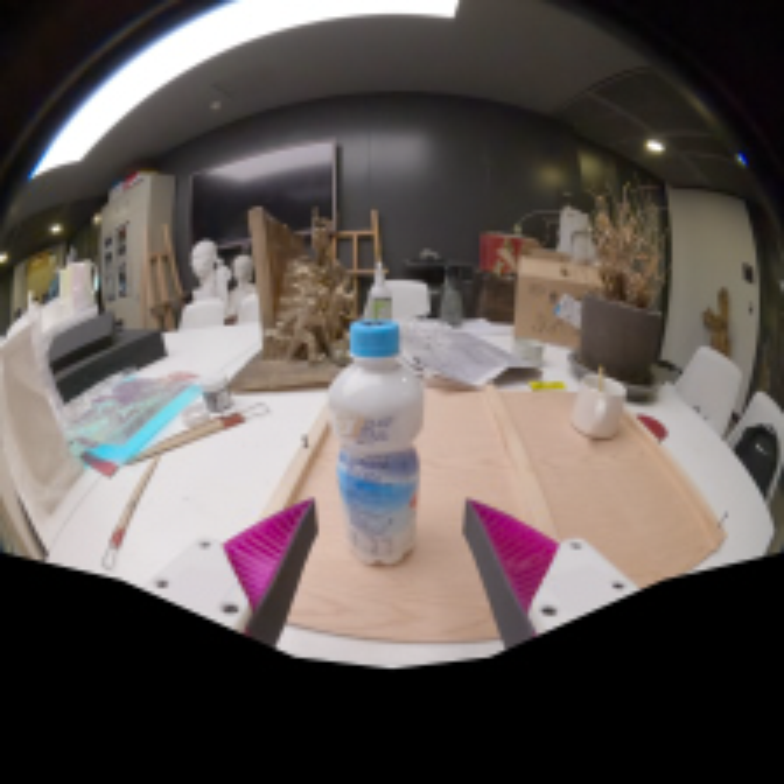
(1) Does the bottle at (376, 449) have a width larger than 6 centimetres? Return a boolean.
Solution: false
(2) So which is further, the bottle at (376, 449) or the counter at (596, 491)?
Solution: the counter
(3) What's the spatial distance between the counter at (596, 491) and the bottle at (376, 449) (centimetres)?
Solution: about 30.3 centimetres
